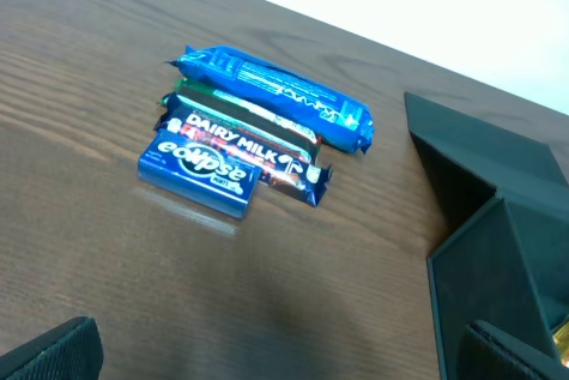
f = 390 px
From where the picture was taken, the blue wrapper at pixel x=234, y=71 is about 32 centimeters away.
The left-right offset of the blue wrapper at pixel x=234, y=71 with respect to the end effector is 3 centimeters left.
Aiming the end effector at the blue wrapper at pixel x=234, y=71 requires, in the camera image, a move up.
